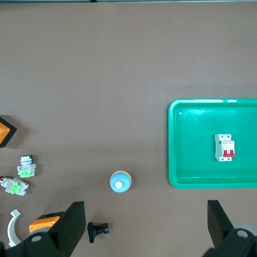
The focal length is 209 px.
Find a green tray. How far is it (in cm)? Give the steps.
Pixel: (222, 182)
Endpoints: (224, 98), (224, 188)
Size in the image = 188 − 98 = 90 px
True size ≈ 26.6 cm
Distance = focal length × true size / size in the image = 209 × 26.6 / 90 = 61.8 cm
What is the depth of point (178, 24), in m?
0.615
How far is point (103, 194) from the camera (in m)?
0.636
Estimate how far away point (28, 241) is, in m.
0.101
